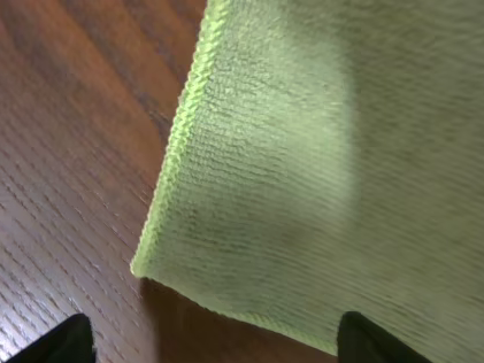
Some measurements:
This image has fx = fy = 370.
the cloth near (368, 191) offset above or below gripper aim (wrist camera): Up: 0.9 inches
sideways offset of the cloth near (368, 191) from fingertips: Right: 2.1 inches
the cloth near (368, 191) depth value: 4.8 inches
